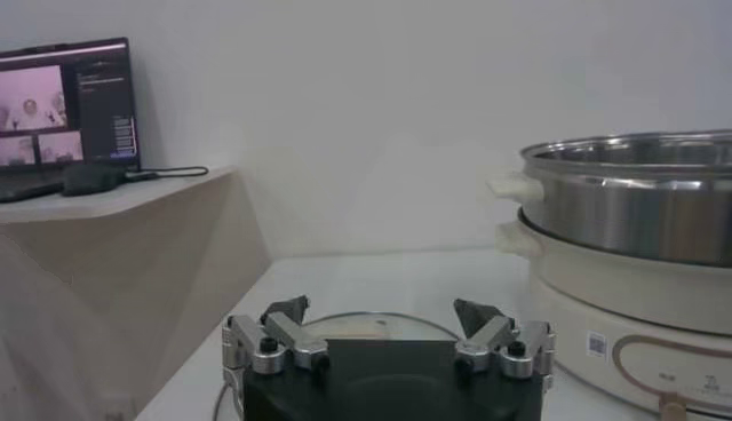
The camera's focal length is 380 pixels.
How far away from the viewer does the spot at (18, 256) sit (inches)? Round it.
approx. 36 inches
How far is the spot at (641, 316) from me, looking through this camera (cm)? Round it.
approx. 32 centimetres
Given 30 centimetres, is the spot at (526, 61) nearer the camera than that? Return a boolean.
false
